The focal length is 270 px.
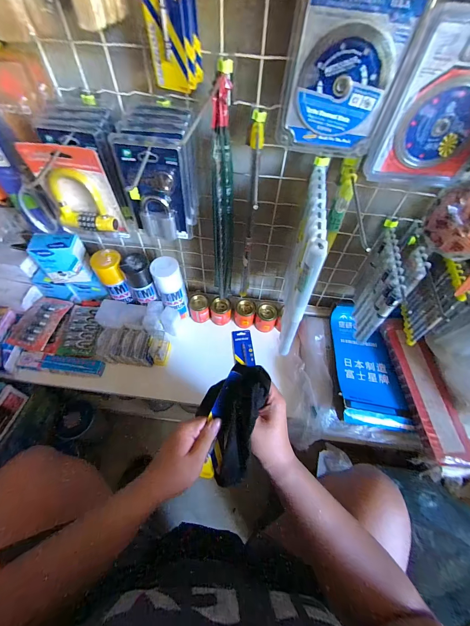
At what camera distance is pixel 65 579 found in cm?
30.7

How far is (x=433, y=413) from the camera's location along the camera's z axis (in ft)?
1.873

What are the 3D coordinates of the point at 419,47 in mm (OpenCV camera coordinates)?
(198, -285, 288)

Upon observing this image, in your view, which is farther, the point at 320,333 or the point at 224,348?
the point at 224,348

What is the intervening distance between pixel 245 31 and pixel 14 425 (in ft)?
2.889

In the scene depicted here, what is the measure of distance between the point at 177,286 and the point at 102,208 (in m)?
0.249

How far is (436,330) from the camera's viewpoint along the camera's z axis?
0.571 meters

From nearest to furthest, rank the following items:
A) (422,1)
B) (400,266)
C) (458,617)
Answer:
(422,1), (400,266), (458,617)

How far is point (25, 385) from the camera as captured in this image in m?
0.671

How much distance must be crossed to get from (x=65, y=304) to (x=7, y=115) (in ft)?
1.401

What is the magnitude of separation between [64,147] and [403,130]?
43.6 centimetres

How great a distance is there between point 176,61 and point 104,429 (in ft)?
2.935

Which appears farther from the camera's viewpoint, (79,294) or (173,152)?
(79,294)

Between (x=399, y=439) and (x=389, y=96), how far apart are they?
61.1 centimetres

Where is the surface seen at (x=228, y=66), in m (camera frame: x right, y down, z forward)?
(-0.009, -0.312, 0.340)

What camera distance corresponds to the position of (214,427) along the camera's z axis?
0.389m

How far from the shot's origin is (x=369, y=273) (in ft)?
1.776

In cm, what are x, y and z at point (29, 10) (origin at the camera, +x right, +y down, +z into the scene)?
(-20.8, -30.5, 27.1)

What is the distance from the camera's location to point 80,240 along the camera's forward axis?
621 millimetres

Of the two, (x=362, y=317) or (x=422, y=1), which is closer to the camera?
(x=422, y=1)

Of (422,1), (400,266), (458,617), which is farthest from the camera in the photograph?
(458,617)

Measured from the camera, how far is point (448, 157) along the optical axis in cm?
36.9

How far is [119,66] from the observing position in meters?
0.381
